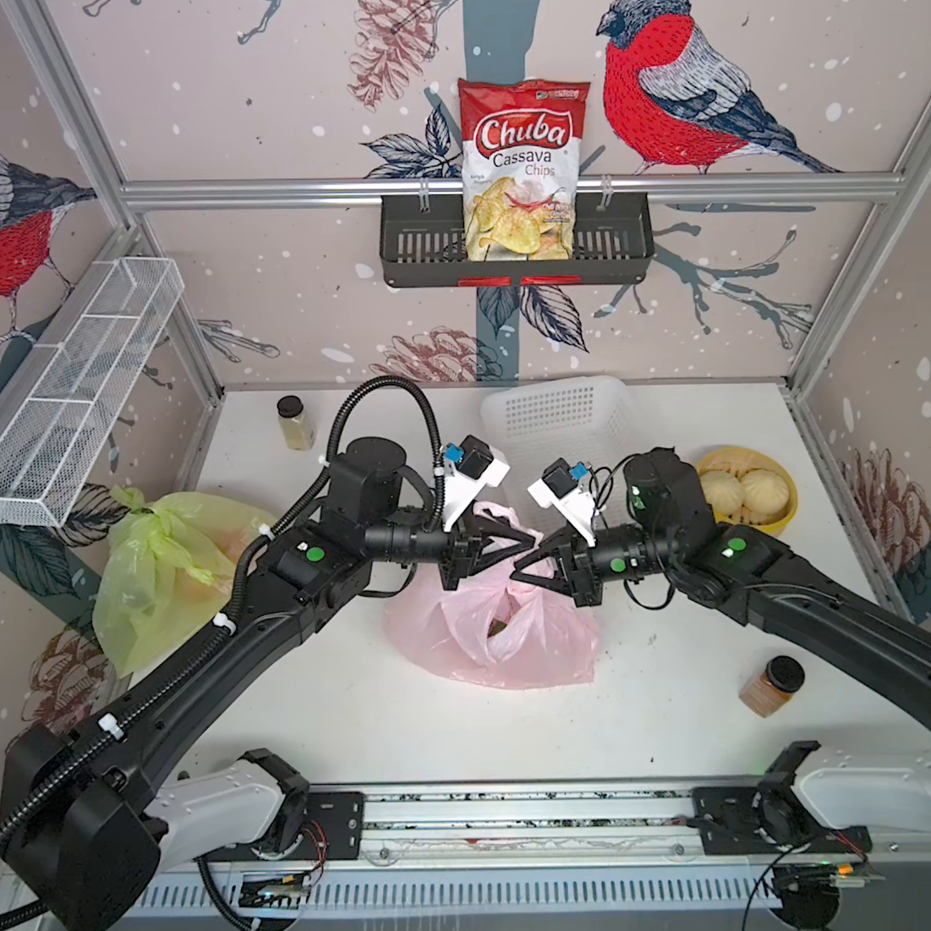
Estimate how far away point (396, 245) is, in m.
0.96
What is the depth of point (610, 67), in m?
0.86
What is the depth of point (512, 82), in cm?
86.9
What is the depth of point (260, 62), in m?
0.82
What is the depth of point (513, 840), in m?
0.74
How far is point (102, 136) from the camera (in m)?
0.88
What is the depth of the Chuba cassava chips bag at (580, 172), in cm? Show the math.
Edges: (571, 260), (590, 84)
Actual size ≈ 23.9 cm
Size in pixels = √((590 − 571)² + (260 − 84)²) = 177 px
Focal length ≈ 610 px
Depth = focal length × actual size ÷ size in pixels = 610 × 23.9 ÷ 177 = 82.4 cm
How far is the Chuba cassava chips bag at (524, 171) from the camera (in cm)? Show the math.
Edges: (524, 80), (524, 262)
Actual size ≈ 24.8 cm
Size in pixels = 262 − 80 = 182 px
Depth = focal length × actual size ÷ size in pixels = 610 × 24.8 ÷ 182 = 83.1 cm
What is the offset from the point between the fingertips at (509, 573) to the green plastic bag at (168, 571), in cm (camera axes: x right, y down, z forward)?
-44.7, 2.2, 11.5
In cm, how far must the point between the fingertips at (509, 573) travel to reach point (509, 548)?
4.6
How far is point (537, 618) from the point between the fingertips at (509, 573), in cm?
5.8
